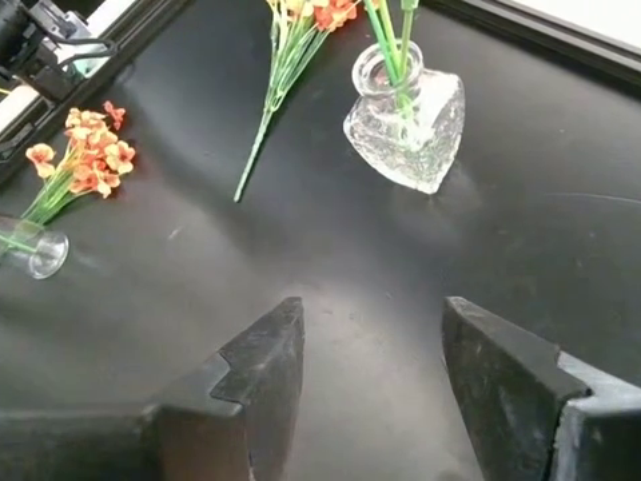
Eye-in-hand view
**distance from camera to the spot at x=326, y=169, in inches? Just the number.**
16.6

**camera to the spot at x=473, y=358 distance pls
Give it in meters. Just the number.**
0.085

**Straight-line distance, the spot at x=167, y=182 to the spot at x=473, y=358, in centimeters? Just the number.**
47.3

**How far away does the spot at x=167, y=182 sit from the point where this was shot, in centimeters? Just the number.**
50.2

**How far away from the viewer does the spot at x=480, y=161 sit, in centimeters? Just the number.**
36.3

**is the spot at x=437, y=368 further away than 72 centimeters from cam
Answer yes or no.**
no

